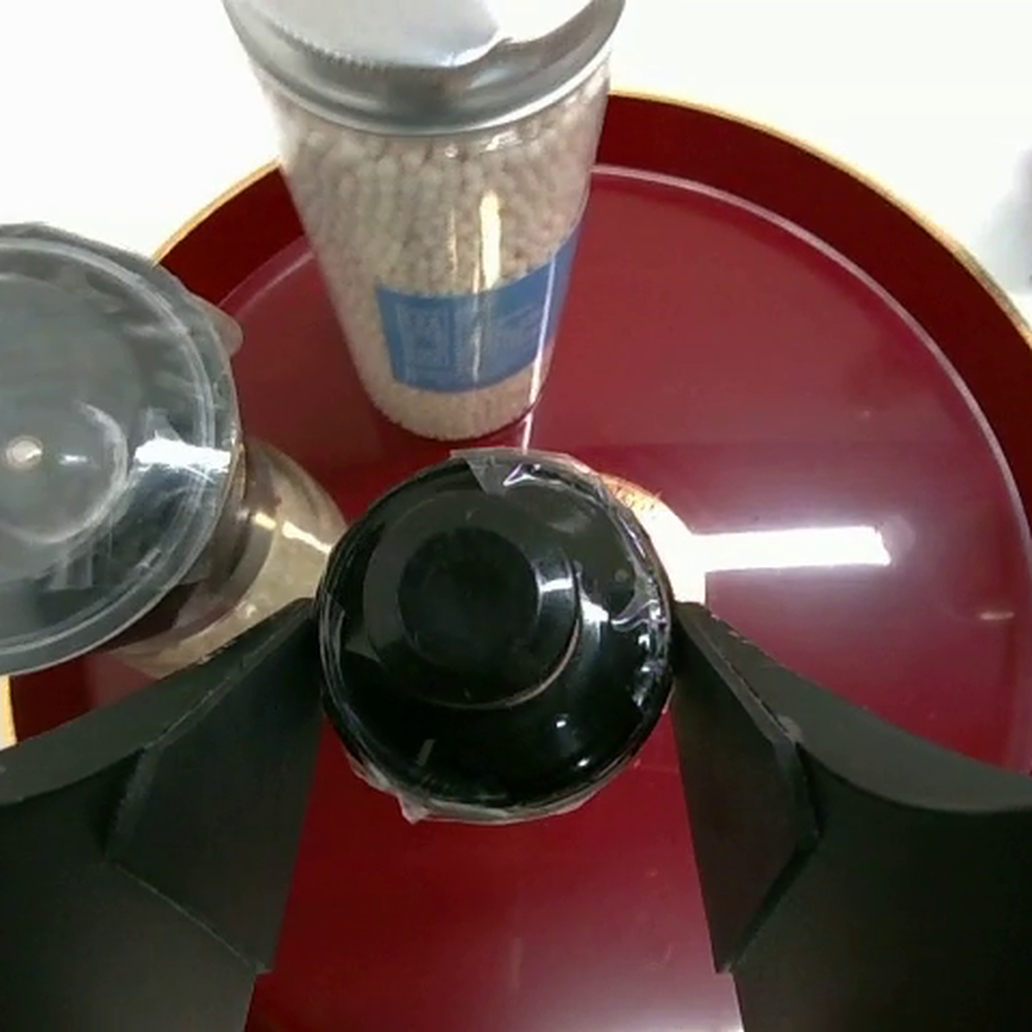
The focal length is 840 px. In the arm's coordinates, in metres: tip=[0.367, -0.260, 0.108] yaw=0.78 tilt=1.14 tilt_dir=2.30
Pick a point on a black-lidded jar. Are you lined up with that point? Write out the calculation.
Black-lidded jar: pixel (493, 603)
Where the gripper would land if lowered vertically: (497, 621)
Gap right in the image ~ -0.004 m
Gap up in the image ~ -0.002 m
Image right, in the arm's axes = (cos(yaw), sin(yaw)) = (cos(0.78), sin(0.78)) = (0.711, 0.703)
Image up, in the arm's axes = (-sin(yaw), cos(yaw)) = (-0.703, 0.711)
Move = gap right * image right + gap up * image up = -0.004 * (0.711, 0.703) + (-0.002) * (-0.703, 0.711) = (-0.001, -0.004) m
Goal = tip + move = (0.367, -0.260) + (-0.001, -0.004) = (0.366, -0.264) m
Length of the move = sqrt((-0.001)**2 + (-0.004)**2) = 0.004 m
Lined up (within 0.02 m)? 0.004 < 0.02, so yes
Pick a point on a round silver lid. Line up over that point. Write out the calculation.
Round silver lid: pixel (379, 65)
Where the gripper would land if lowered vertically: (497, 621)
Gap right in the image ~ -0.020 m
Gap up in the image ~ 0.061 m
Image right, in the arm's axes = (cos(yaw), sin(yaw)) = (cos(0.78), sin(0.78)) = (0.711, 0.703)
Image up, in the arm's axes = (-sin(yaw), cos(yaw)) = (-0.703, 0.711)
Move = gap right * image right + gap up * image up = -0.020 * (0.711, 0.703) + 0.061 * (-0.703, 0.711) = (-0.057, 0.029) m
Goal = tip + move = (0.367, -0.260) + (-0.057, 0.029) = (0.310, -0.231) m
Length of the move = sqrt((-0.057)**2 + 0.029**2) = 0.064 m
Lined up already (within 0.02 m)? 0.064 >= 0.02, so no
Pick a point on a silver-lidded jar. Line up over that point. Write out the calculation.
Silver-lidded jar: pixel (437, 119)
Where the gripper would land if lowered vertically: (497, 621)
Gap right in the image ~ -0.013 m
Gap up in the image ~ 0.059 m
Image right, in the arm's axes = (cos(yaw), sin(yaw)) = (cos(0.78), sin(0.78)) = (0.711, 0.703)
Image up, in the arm's axes = (-sin(yaw), cos(yaw)) = (-0.703, 0.711)
Move = gap right * image right + gap up * image up = -0.013 * (0.711, 0.703) + 0.059 * (-0.703, 0.711) = (-0.051, 0.033) m
Goal = tip + move = (0.367, -0.260) + (-0.051, 0.033) = (0.316, -0.227) m
Length of the move = sqrt((-0.051)**2 + 0.033**2) = 0.061 m
Lined up already (within 0.02 m)? 0.061 >= 0.02, so no
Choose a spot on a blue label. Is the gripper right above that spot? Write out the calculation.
Blue label: pixel (456, 342)
Where the gripper would land if lowered vertically: (497, 621)
Gap right in the image ~ -0.009 m
Gap up in the image ~ 0.062 m
Image right, in the arm's axes = (cos(yaw), sin(yaw)) = (cos(0.78), sin(0.78)) = (0.711, 0.703)
Image up, in the arm's axes = (-sin(yaw), cos(yaw)) = (-0.703, 0.711)
Move = gap right * image right + gap up * image up = -0.009 * (0.711, 0.703) + 0.062 * (-0.703, 0.711) = (-0.050, 0.038) m
Goal = tip + move = (0.367, -0.260) + (-0.050, 0.038) = (0.317, -0.222) m
Length of the move = sqrt((-0.050)**2 + 0.038**2) = 0.063 m
Lined up (within 0.02 m)? 0.063 >= 0.02, so no
